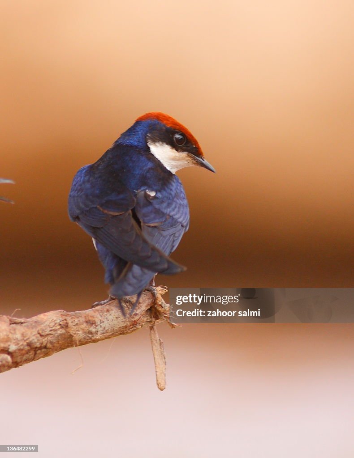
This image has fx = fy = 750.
estimated depth of the bird at (136,202) = 32 centimetres
